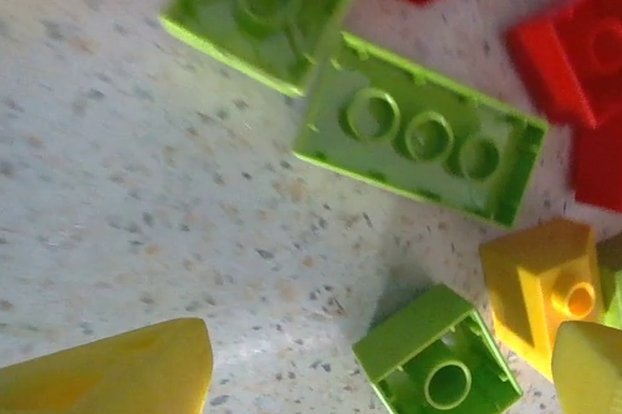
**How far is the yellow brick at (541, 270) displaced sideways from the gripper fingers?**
Right by 4.1 cm

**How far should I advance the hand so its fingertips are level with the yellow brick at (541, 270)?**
3.1 cm

